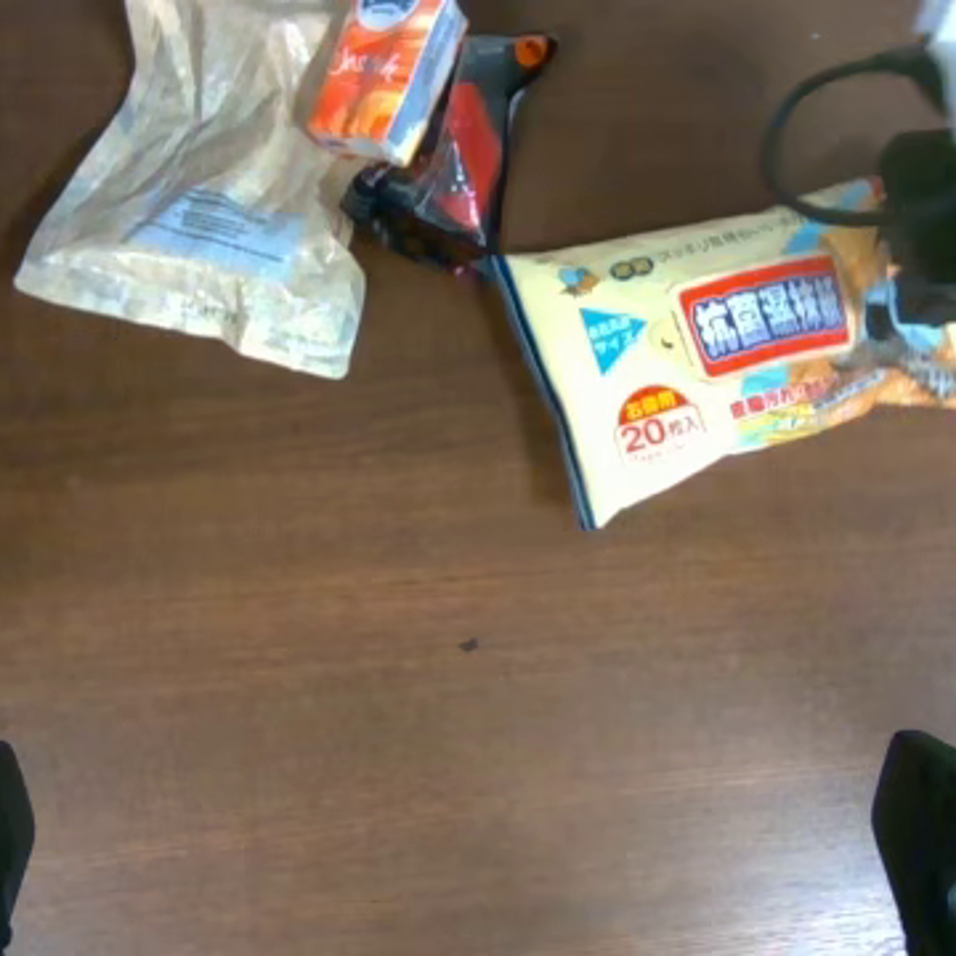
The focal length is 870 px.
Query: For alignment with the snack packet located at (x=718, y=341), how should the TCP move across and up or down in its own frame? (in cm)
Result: In the end effector's frame, pointing the fingers straight at the snack packet located at (x=718, y=341) calls for a shift of 11.8 cm right and 4.5 cm down.
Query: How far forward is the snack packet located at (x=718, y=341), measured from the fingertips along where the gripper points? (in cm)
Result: 31.3 cm forward.
